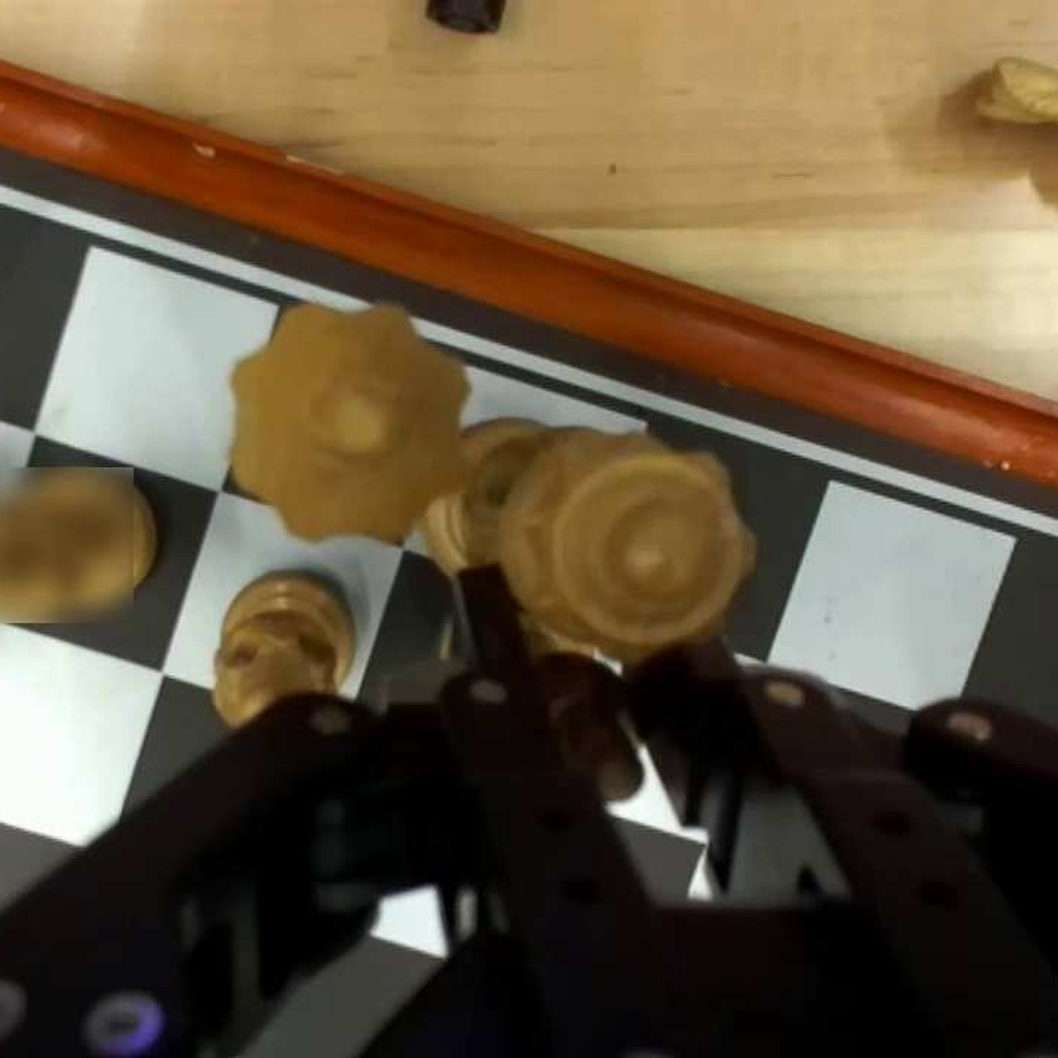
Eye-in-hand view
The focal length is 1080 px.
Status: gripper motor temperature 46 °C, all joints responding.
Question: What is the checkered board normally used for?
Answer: playing chess

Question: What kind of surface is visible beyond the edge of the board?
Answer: It is a light wooden surface with visible grain.

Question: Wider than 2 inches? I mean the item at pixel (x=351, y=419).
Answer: No

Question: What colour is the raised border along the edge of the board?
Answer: The raised border is reddish-orange.

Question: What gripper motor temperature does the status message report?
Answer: The gripper motor temperature is reported as 46 °C.

